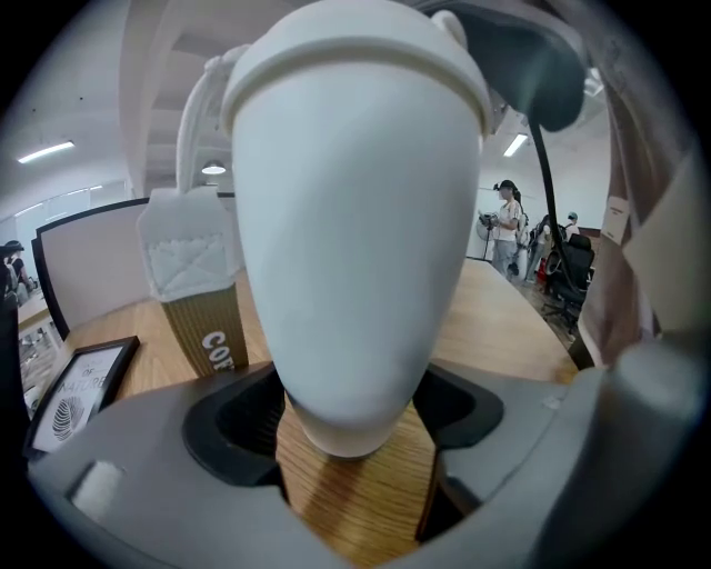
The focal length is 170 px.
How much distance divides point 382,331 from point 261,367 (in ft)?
0.215

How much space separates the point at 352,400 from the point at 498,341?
0.248 m

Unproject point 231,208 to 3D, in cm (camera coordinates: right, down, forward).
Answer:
(-36.8, -22.7, 43.8)

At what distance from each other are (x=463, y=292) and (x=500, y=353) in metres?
0.203

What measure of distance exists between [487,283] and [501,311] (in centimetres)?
16.9

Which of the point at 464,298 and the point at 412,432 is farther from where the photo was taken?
the point at 464,298

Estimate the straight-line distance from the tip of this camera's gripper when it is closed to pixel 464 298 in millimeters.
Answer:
310

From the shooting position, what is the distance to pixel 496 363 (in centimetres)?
14.8

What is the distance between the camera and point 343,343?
0.040m

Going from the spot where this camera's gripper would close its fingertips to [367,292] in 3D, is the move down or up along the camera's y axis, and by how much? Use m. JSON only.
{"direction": "up", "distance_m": 0.051}

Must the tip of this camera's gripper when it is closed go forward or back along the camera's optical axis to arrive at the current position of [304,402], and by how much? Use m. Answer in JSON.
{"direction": "back", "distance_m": 0.053}

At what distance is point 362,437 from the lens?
0.063m

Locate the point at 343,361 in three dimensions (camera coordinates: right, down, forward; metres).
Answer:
(-0.002, 0.022, 0.042)

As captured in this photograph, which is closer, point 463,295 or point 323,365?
point 323,365

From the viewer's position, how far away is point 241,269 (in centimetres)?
48.7

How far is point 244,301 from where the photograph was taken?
28.5 centimetres

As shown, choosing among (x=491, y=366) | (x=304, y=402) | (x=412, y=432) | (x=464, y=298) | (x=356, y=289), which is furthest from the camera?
(x=464, y=298)

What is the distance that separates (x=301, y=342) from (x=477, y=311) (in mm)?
329

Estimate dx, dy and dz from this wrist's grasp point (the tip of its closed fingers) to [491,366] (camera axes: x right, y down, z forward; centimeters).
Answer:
(15.4, 4.4, 3.6)

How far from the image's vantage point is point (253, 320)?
23.0 centimetres

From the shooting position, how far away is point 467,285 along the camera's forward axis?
38.3cm

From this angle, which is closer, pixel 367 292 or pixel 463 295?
pixel 367 292

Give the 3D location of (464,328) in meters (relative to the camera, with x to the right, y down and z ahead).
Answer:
(0.173, 0.071, 0.218)

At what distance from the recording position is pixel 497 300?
29.5 centimetres

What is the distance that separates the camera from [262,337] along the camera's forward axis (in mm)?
196

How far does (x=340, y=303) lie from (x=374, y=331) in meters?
0.011

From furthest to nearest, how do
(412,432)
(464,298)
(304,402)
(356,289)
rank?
(464,298), (412,432), (304,402), (356,289)
